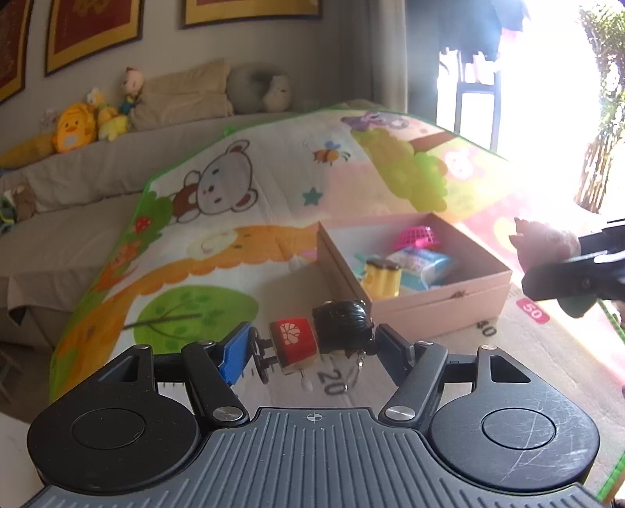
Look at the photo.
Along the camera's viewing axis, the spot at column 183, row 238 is 57.0cm out.
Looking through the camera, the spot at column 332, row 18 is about 110.4cm away.
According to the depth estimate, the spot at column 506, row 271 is 30.3cm from the camera.
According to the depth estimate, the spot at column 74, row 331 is 40.3cm from the camera.
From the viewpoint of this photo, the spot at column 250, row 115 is 115.8cm away.
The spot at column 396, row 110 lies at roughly 88.4cm from the camera.
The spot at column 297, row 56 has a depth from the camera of 118.6cm.
